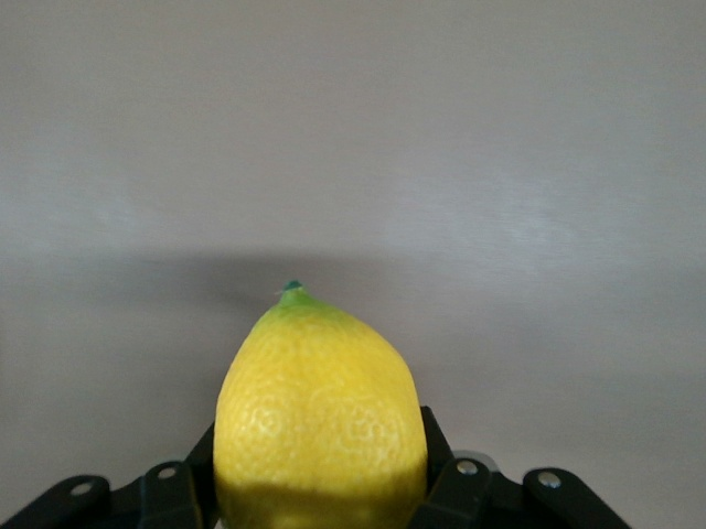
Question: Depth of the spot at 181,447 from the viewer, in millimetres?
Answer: The distance between the lens and the spot at 181,447 is 254 mm.

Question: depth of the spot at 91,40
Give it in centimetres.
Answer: The estimated depth of the spot at 91,40 from the camera is 24.8 cm.

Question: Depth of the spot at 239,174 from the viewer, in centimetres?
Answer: The depth of the spot at 239,174 is 24.6 cm.

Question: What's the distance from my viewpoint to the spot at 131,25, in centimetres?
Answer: The estimated depth of the spot at 131,25 from the camera is 24.6 cm.

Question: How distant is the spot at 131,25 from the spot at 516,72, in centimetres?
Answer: A straight line from the spot at 516,72 to the spot at 131,25 would be 22.2 cm long.

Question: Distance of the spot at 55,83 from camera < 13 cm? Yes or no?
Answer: No.

